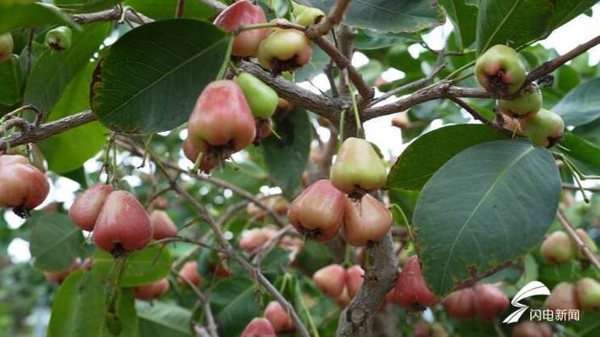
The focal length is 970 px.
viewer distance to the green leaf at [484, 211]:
74.1 cm.
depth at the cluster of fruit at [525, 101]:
76.2 cm.
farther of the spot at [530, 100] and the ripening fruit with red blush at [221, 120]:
The spot at [530, 100].
